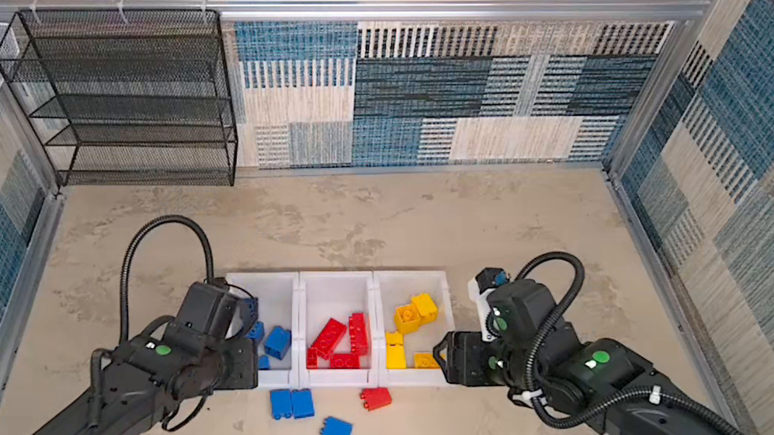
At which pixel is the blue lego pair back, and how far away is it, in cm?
(296, 404), 89.9 cm
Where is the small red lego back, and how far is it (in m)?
(373, 399), 0.907 m
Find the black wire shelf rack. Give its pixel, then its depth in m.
(115, 96), 1.115 m
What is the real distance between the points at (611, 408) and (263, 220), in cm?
73.3
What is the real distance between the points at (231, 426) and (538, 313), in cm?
50.3
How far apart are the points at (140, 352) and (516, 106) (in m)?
0.881
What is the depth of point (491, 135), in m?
1.215
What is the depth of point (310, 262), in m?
1.095
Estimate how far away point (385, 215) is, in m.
1.158
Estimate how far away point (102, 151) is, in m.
1.204
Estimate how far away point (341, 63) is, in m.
1.074
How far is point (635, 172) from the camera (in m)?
1.202
